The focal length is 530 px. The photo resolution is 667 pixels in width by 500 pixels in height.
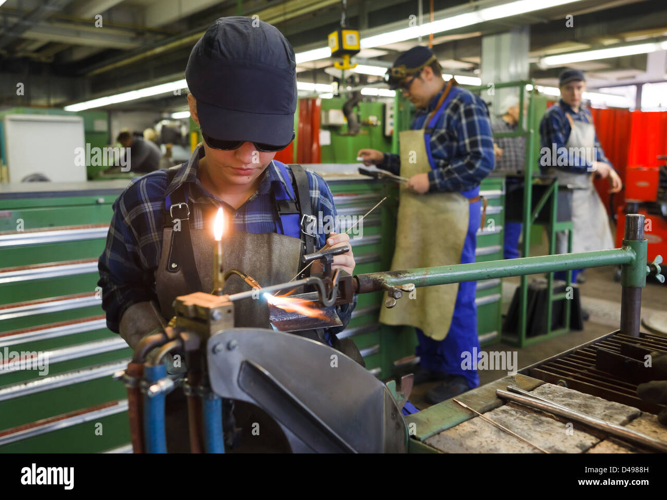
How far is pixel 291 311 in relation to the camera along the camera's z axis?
1.02 metres

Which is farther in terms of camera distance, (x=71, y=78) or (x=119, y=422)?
(x=71, y=78)

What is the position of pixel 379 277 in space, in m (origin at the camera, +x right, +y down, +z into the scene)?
(0.09, 0.05, 1.01)

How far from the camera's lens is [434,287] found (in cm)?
281

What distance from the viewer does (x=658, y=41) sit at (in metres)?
6.84

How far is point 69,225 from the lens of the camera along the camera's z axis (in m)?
1.98

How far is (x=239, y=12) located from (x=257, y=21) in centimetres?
429

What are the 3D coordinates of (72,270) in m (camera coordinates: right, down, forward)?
(-0.98, 0.08, 2.01)

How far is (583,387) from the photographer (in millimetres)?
1113

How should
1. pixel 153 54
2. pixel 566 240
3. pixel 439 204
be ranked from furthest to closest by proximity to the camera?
pixel 153 54
pixel 566 240
pixel 439 204

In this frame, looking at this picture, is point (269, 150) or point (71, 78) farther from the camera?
point (71, 78)

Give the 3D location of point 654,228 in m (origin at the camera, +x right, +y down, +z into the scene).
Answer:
(3.25, -0.22, 5.40)

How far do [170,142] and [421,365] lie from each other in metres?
4.53

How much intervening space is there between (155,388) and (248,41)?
65 centimetres

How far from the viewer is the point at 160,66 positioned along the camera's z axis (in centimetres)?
1102

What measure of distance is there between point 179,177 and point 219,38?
34cm

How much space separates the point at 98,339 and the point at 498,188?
256 centimetres

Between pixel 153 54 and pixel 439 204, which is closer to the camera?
pixel 439 204

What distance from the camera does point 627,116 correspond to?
7.83 metres

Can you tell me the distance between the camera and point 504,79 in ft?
22.4

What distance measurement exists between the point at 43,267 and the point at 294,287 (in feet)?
3.95

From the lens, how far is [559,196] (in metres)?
3.79
